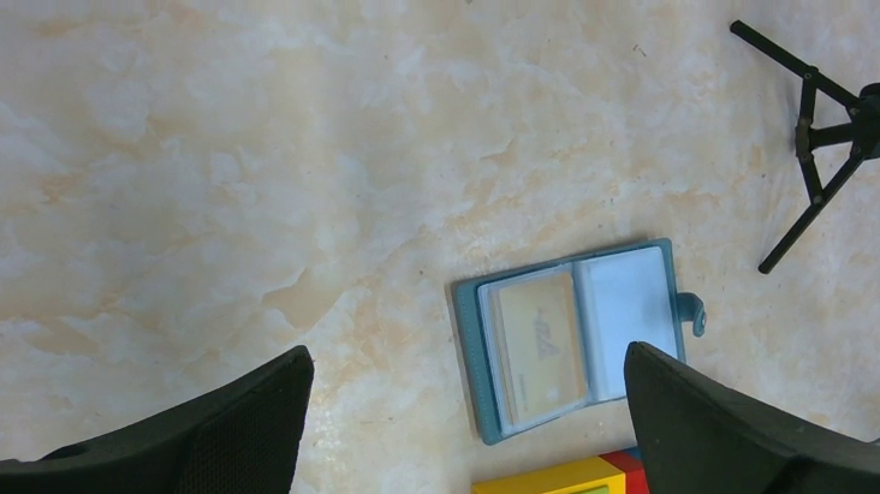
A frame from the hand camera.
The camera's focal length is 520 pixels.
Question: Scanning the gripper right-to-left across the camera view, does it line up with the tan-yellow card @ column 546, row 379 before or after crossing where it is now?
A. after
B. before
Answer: B.

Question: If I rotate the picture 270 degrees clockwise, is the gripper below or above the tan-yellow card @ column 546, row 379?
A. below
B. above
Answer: A.

